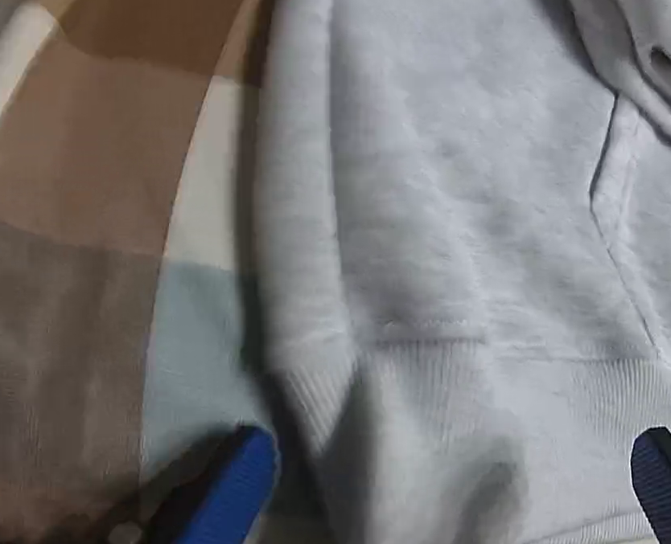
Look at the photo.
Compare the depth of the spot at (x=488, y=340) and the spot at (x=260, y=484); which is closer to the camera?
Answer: The spot at (x=260, y=484).
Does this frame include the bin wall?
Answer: No.
